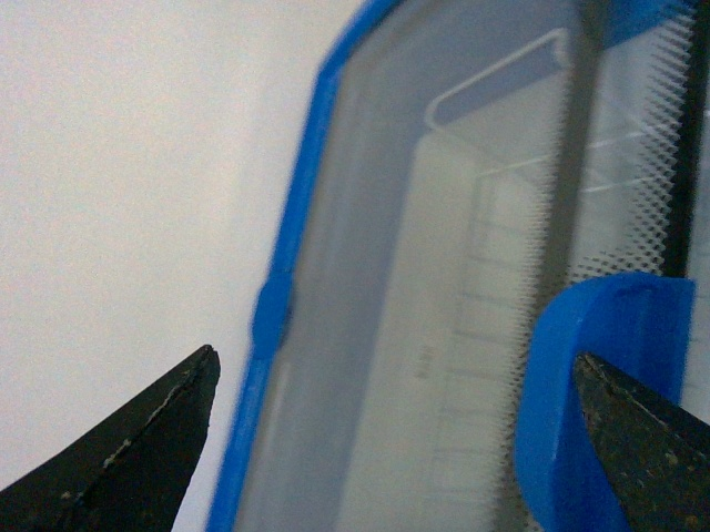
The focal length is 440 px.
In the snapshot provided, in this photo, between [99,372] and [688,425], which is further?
[99,372]

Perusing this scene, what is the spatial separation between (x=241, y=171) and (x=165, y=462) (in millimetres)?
389

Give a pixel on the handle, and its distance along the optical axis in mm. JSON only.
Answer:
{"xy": [551, 399], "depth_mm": 103}

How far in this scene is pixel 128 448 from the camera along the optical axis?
0.221ft

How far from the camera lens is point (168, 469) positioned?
0.079 metres

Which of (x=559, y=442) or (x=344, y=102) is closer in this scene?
(x=559, y=442)

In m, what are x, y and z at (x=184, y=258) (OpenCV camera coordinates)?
(-0.156, -0.012, 0.406)

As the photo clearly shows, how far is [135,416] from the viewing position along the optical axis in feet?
0.242

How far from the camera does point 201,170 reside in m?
0.417

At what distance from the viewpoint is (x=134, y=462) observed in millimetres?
69

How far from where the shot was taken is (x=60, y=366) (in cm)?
35.6

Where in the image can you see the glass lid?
(444, 278)

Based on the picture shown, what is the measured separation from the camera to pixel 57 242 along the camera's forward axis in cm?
36.0

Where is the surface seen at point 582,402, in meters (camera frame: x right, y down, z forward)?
(0.049, 0.028, 0.095)

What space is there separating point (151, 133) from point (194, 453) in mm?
382

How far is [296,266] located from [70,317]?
190 mm

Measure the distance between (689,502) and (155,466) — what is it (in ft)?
0.285

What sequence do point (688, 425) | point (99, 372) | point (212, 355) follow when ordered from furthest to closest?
point (99, 372) > point (212, 355) > point (688, 425)

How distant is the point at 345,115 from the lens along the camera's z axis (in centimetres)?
39.0
